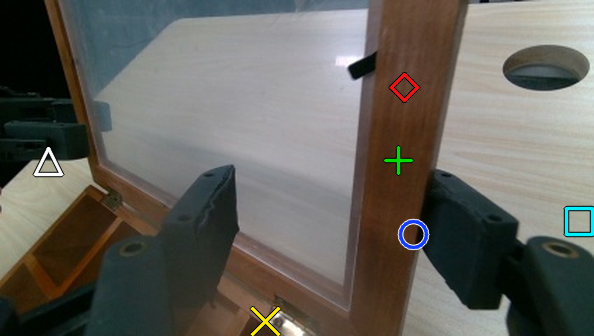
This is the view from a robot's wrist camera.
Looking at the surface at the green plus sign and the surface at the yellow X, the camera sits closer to the surface at the green plus sign.
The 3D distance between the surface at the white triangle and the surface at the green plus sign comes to 20 inches.
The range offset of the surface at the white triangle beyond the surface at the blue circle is 13 inches.
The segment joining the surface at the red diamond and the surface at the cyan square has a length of 7 inches.
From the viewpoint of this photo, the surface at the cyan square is 6 inches away.
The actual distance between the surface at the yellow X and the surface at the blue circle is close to 3 inches.
